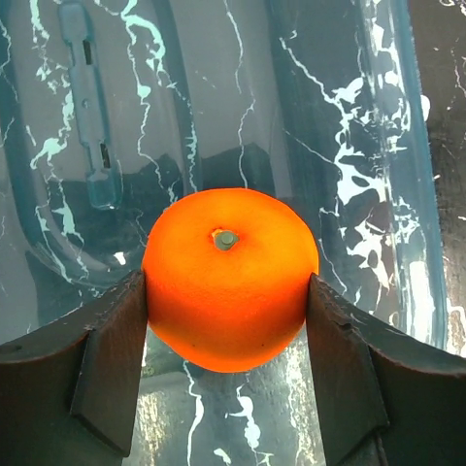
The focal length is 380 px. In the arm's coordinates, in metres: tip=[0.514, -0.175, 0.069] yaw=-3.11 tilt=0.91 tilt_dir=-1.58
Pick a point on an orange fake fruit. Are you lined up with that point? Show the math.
Orange fake fruit: at (228, 254)
Going straight down, the gripper lands at: (230, 285)
Error right in the picture ~ -0.003 m
Error up in the picture ~ 0.012 m
Picture right, in the arm's axes = (cos(yaw), sin(yaw)) = (cos(-3.11), sin(-3.11)) = (-1.000, -0.032)
Picture up, in the arm's axes = (-sin(yaw), cos(yaw)) = (0.032, -1.000)
Move = error right * picture right + error up * picture up = -0.003 * (-1.000, -0.032) + 0.012 * (0.032, -1.000) = (0.003, -0.012) m
Target = tip + move = (0.514, -0.175) + (0.003, -0.012) = (0.517, -0.187) m
Distance to move = sqrt(0.003**2 + (-0.012)**2) = 0.012 m
Lined up (within 0.02 m)? 0.012 < 0.02, so yes
